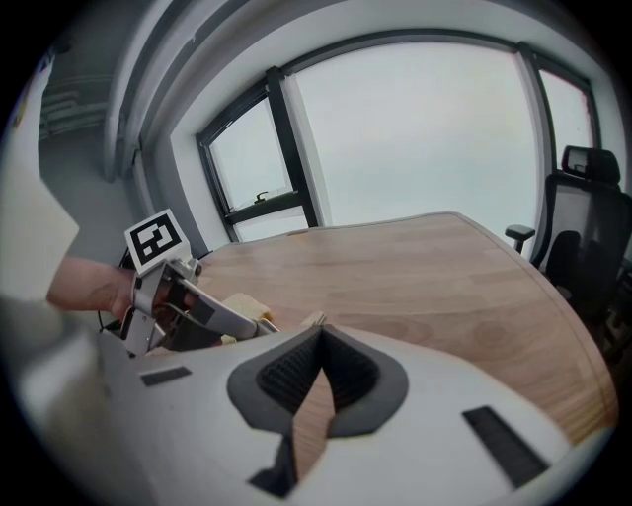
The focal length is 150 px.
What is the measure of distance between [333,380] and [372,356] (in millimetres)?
44

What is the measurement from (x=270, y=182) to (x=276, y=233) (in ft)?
1.34

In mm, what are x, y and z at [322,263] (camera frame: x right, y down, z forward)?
(10, 33, 375)

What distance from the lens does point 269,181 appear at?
1.04 m

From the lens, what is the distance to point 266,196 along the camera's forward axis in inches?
43.84

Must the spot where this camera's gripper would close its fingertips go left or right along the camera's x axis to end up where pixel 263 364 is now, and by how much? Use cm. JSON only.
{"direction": "left", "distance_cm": 1.7}

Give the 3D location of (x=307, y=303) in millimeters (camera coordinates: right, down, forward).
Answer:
(-19, 95, 254)

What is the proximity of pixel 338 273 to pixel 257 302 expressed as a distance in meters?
0.17

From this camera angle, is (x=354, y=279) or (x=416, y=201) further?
(x=416, y=201)

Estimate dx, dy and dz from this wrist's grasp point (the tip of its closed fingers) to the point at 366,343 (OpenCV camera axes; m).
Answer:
(0.033, -0.002, -0.035)

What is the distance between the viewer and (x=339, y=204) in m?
0.96

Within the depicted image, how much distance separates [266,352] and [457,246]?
40.5 centimetres

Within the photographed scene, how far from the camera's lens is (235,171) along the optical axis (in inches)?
42.90

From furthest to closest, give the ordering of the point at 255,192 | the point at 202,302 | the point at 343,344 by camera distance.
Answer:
the point at 255,192, the point at 202,302, the point at 343,344

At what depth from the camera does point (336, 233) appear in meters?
0.55

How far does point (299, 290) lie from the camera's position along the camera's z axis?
0.973 ft

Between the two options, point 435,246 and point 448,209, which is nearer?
point 435,246

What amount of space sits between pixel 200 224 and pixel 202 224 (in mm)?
18

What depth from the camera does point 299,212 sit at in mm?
1030

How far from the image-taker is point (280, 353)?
0.06 meters

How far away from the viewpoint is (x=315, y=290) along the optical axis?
0.28 metres

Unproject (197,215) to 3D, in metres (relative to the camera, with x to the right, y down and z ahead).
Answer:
(-1.020, -0.290, 1.032)

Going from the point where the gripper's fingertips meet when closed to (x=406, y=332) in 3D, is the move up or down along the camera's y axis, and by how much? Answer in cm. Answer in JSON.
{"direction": "down", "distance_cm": 4.9}

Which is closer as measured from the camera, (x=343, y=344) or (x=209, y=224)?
(x=343, y=344)

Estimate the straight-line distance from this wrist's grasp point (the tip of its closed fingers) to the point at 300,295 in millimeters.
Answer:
177

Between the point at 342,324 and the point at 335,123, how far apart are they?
1.01 m

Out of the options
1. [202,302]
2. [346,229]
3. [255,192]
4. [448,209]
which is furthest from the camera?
[255,192]
